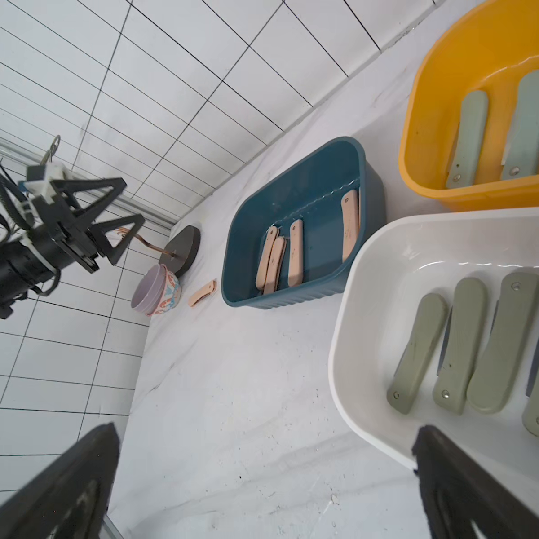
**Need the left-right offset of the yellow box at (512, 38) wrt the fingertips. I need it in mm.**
right 209

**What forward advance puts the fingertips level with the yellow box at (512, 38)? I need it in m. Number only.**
0.251

